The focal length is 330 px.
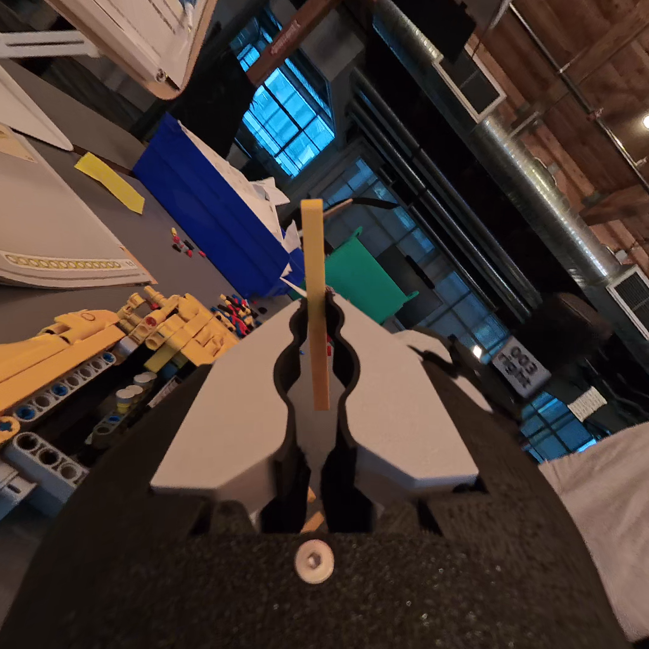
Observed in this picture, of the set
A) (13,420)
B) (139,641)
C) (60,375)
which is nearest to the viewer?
(139,641)

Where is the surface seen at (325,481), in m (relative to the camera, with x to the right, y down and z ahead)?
(0.000, 0.151, 0.315)

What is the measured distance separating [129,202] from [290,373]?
0.43m

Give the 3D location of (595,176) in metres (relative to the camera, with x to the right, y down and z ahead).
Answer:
(2.877, -1.568, 3.598)

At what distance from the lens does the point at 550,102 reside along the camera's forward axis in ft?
9.77

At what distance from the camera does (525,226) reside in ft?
14.83

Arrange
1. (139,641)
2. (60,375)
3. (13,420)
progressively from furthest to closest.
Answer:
(60,375) > (13,420) > (139,641)

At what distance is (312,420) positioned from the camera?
0.41 m

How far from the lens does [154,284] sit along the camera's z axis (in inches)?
13.18

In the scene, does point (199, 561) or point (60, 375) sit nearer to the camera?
point (199, 561)

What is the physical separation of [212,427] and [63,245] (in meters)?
0.27

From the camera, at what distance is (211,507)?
61 millimetres

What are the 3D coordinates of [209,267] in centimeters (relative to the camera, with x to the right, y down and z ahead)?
(-17.3, -8.4, 50.1)

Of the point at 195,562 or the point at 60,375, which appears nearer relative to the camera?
the point at 195,562

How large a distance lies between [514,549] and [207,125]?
1620 millimetres

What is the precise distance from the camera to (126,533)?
5.6 cm

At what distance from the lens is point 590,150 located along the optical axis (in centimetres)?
340.5

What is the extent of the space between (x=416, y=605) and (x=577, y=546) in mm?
31

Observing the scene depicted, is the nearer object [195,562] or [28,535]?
[195,562]

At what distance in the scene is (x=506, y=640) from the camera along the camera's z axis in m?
0.04

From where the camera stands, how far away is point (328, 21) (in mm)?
4540

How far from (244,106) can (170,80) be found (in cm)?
133.4
